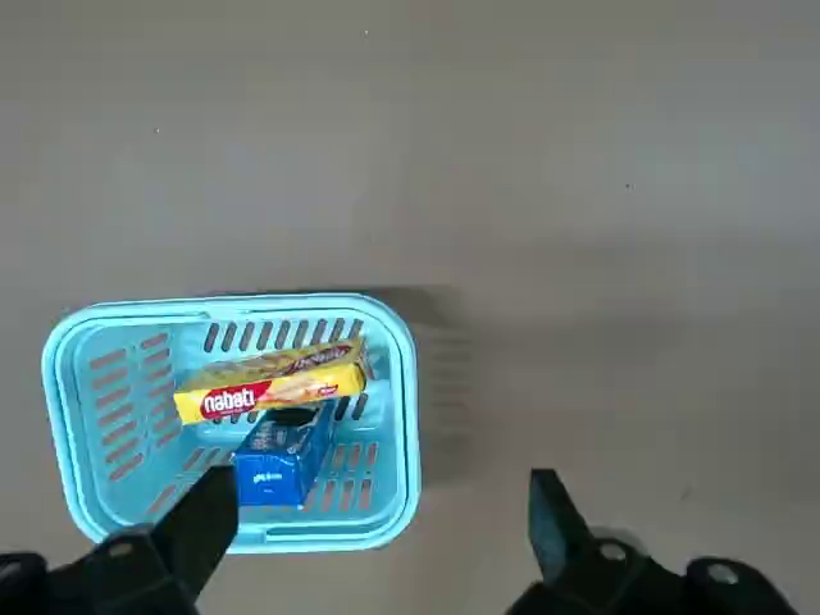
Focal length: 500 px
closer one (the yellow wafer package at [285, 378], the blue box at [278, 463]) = The blue box.
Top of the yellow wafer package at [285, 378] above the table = 96mm.
